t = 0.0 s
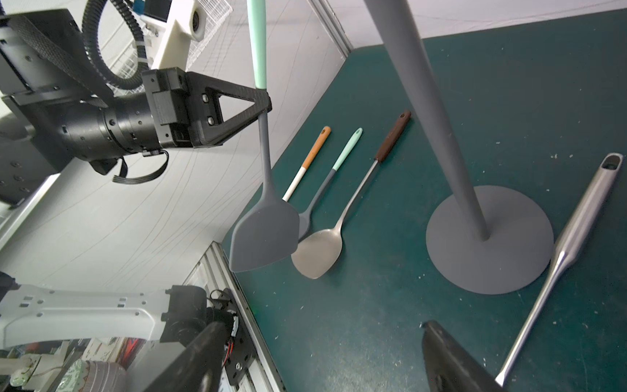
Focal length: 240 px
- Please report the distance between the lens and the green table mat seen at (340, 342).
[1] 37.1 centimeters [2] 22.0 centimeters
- [1]
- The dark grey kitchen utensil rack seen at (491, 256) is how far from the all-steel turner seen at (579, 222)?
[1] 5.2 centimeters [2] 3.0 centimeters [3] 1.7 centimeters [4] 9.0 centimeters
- [4]
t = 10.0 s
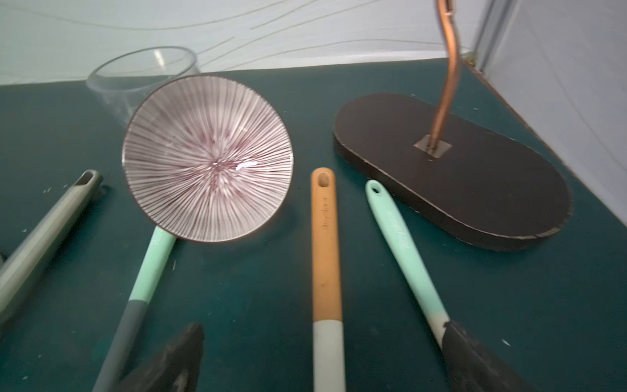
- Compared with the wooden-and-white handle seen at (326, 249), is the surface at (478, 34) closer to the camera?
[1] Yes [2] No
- [2]
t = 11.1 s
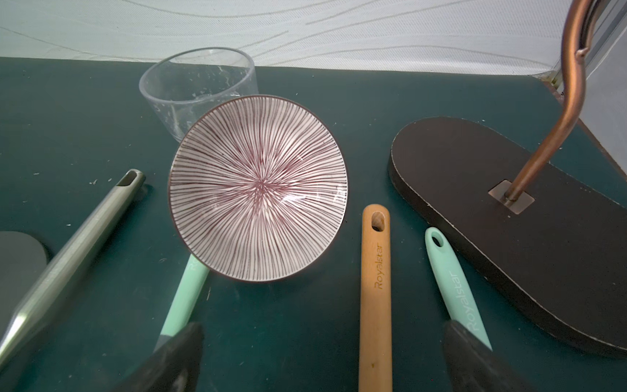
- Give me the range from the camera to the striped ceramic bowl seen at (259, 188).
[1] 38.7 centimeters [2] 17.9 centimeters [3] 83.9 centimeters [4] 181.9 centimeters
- [2]
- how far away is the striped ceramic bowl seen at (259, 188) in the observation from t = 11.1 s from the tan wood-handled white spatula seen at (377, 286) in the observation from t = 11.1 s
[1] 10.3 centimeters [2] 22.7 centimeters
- [1]
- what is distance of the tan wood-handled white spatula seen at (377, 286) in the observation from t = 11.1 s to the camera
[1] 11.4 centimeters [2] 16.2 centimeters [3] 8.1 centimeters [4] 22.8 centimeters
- [2]
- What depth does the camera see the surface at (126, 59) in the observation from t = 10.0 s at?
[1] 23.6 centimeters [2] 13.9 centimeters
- [1]
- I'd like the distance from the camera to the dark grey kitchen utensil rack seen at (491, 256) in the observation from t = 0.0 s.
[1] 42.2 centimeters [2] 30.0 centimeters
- [2]
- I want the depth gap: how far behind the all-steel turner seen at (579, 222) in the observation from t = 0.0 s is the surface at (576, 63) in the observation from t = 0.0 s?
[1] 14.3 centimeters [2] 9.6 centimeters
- [2]
